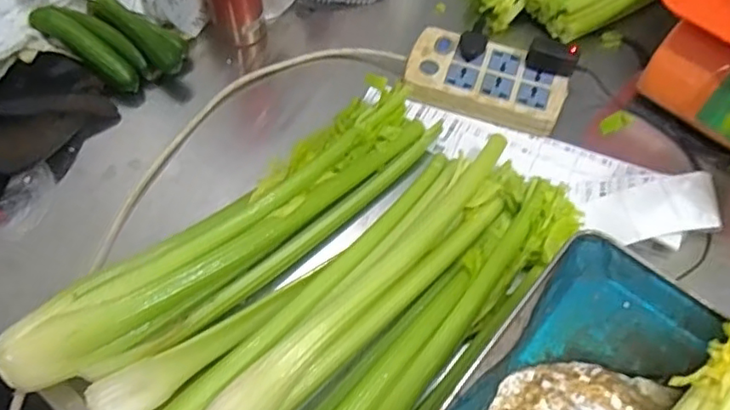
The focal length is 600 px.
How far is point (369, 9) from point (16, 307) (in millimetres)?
554

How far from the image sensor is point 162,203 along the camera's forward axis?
0.627 meters

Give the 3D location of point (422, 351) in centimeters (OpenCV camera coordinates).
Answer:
(4.8, 12.3, 50.5)

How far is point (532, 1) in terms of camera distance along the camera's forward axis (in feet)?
2.438

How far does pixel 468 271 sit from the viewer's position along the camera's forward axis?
543 millimetres

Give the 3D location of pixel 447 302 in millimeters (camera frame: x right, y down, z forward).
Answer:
(73, 86, 534)

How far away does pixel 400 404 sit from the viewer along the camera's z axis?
48.4 centimetres

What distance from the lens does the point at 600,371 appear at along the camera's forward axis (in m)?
0.444

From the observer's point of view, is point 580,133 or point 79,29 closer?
point 79,29

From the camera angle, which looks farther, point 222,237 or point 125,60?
point 125,60

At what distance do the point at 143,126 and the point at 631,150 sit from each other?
573 mm

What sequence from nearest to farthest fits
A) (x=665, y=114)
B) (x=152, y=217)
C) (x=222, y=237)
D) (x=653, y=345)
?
(x=653, y=345) < (x=222, y=237) < (x=152, y=217) < (x=665, y=114)

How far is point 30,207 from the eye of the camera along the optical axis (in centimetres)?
61.2

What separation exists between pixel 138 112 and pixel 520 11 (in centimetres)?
47.9

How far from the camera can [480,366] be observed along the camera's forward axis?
433mm

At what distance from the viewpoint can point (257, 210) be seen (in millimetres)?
570

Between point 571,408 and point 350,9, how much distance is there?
0.569 m

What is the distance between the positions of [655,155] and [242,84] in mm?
495

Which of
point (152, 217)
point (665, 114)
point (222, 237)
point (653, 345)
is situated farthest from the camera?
point (665, 114)

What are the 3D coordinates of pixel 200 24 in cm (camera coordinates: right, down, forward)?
(-19.8, -21.7, 72.3)

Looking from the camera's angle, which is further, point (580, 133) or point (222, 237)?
point (580, 133)

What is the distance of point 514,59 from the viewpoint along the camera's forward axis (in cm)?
69.8

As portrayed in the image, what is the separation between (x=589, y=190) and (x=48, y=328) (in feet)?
1.720
